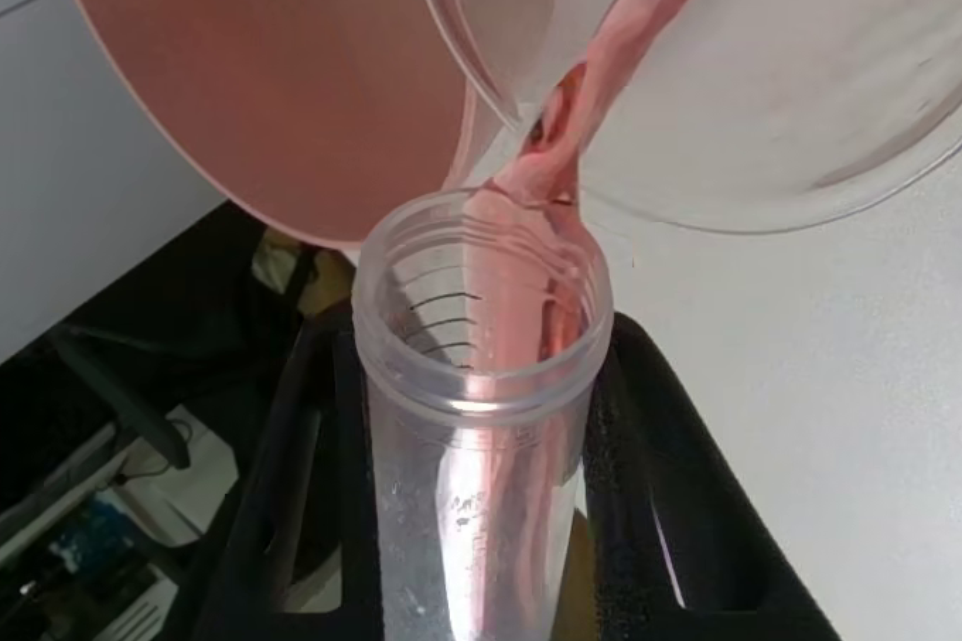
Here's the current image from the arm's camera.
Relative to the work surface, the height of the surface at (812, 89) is 0 inches.
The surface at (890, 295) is 0 inches above the work surface.
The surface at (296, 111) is 2 inches above the work surface.
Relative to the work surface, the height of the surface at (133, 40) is 3 inches.
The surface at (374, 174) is 2 inches above the work surface.
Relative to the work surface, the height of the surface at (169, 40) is 3 inches.
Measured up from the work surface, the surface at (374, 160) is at 2 inches.
